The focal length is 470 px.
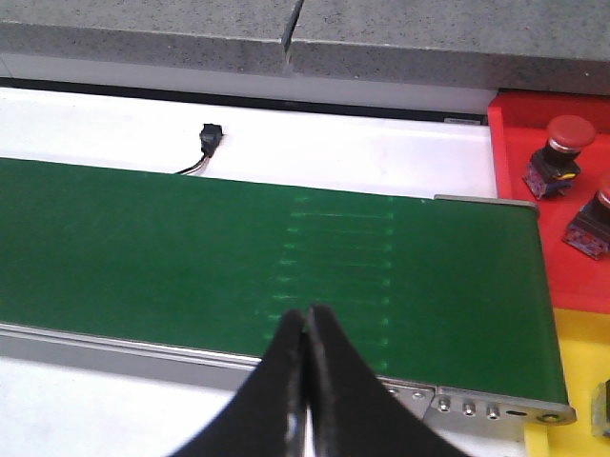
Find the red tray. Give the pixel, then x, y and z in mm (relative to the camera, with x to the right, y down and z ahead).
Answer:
(518, 225), at (161, 6, 350)

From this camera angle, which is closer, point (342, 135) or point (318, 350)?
point (318, 350)

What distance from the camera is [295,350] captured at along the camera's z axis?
0.295ft

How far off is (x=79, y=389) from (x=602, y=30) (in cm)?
56.3

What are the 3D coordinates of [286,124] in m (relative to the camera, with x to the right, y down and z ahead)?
(-0.018, -0.107, 0.537)

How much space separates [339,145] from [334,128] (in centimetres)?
2.9

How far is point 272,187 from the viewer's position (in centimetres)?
38.4

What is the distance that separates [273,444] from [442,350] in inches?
10.11

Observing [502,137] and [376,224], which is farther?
[502,137]

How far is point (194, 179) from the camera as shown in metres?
0.393

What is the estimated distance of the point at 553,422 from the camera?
283 millimetres

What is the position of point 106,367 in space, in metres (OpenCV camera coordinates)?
(-0.148, 0.114, 0.358)

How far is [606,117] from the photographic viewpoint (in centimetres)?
48.0

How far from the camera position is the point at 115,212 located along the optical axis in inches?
14.82

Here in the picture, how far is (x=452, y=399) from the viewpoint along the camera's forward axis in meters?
0.282

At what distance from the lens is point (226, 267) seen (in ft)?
1.118

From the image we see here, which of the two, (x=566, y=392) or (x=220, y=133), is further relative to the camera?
(x=220, y=133)
